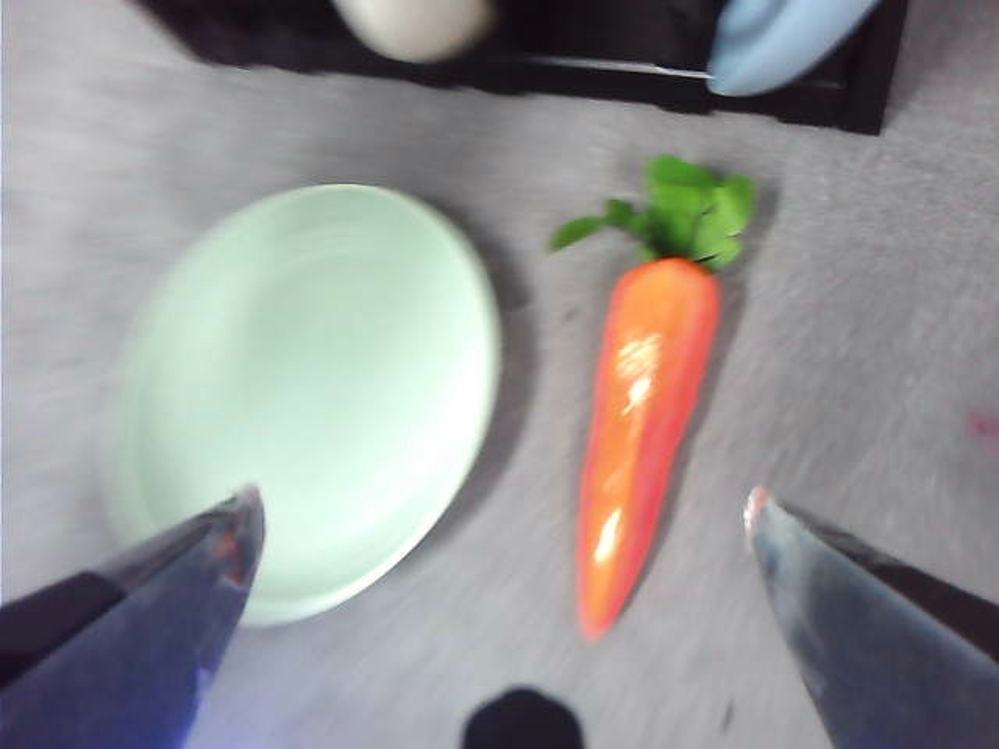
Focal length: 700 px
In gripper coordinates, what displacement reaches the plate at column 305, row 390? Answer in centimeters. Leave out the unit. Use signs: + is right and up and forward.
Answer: [-10.0, -6.0, 20.2]
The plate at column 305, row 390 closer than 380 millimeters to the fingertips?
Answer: yes
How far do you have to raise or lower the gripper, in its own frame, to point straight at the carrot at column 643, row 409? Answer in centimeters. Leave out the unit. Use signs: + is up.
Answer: -3.3
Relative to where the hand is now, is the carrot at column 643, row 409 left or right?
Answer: right
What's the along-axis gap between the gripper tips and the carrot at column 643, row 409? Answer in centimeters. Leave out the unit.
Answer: 11.8
